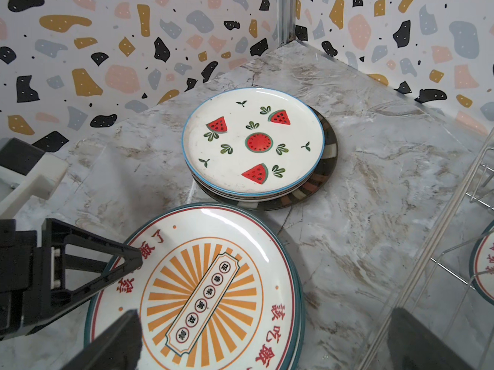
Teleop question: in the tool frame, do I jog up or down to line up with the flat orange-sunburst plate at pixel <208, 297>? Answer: Go down.
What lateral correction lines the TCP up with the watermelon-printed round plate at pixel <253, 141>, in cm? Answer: It's 2.1 centimetres left.
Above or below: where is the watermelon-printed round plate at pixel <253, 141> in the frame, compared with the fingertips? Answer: In the frame, the watermelon-printed round plate at pixel <253, 141> is above the fingertips.
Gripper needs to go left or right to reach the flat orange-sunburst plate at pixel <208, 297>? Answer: Left.
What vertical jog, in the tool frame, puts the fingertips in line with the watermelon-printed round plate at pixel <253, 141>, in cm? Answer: Move the gripper 3.4 centimetres down.
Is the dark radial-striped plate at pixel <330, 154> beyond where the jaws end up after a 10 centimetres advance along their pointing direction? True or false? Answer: True.
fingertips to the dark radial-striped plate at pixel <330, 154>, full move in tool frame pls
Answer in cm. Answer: It's 9.0 centimetres right, 4.5 centimetres down and 27.9 centimetres forward in the gripper's frame.
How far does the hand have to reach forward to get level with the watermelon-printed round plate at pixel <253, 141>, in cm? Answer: I'd say 29.5 centimetres.
